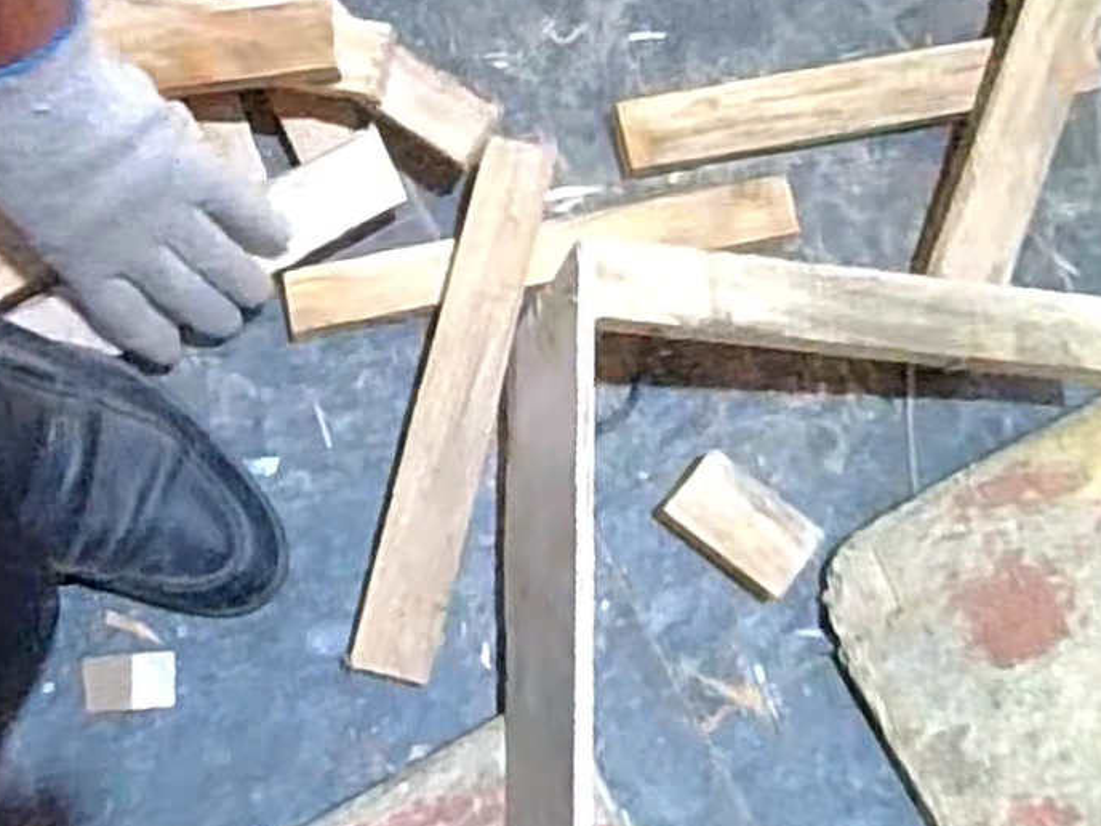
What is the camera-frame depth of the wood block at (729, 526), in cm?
57.5
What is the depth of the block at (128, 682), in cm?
55.5
